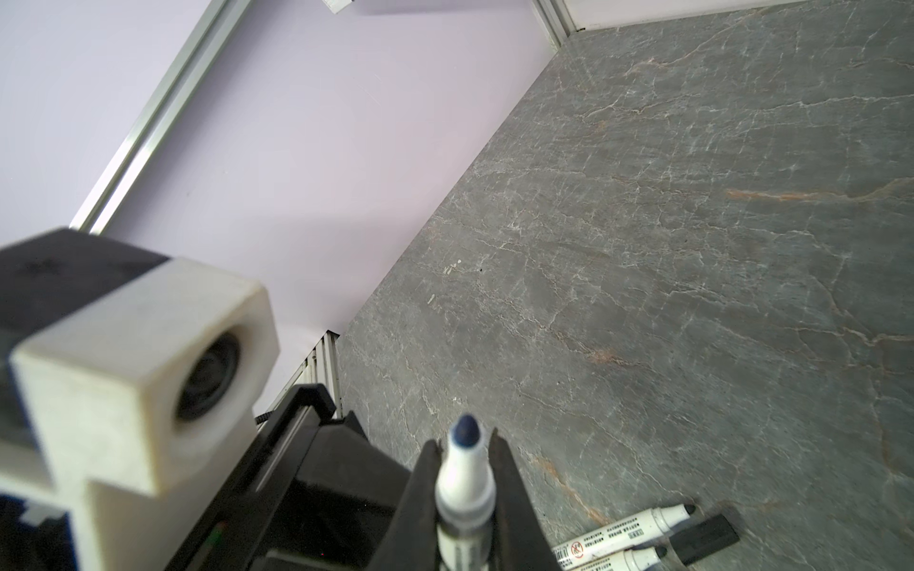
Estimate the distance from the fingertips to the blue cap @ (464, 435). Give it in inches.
I'd put it at 1.6 in.
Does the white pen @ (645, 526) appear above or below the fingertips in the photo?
The white pen @ (645, 526) appears below the fingertips in the photo.
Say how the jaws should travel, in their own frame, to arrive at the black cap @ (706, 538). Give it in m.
The gripper should go 0.143 m to the right, 0.125 m down and 0.039 m forward.
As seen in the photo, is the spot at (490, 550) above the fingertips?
Nope.
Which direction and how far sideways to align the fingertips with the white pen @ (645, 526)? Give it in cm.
About 11.9 cm to the right, I think.
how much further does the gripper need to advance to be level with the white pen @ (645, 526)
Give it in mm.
Something like 52 mm.
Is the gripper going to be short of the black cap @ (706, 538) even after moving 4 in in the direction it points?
nope
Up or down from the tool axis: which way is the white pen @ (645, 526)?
In the end effector's frame, the vertical direction toward the white pen @ (645, 526) is down.
